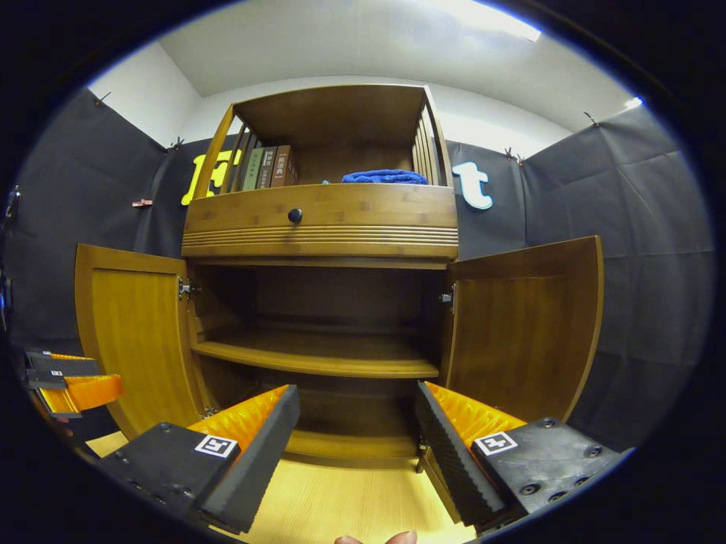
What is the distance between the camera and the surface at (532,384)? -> about 16.3 centimetres
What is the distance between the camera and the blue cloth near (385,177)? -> about 48.7 centimetres
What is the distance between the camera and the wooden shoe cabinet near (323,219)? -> about 39.7 centimetres
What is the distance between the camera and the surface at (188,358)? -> about 38.2 centimetres
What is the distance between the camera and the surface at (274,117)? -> about 58.5 centimetres
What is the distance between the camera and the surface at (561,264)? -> about 14.9 centimetres
